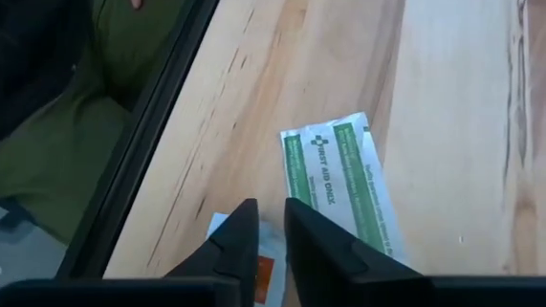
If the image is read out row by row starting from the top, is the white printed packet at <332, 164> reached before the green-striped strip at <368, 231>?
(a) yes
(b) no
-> (a) yes
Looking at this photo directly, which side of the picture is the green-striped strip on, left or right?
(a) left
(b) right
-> (b) right
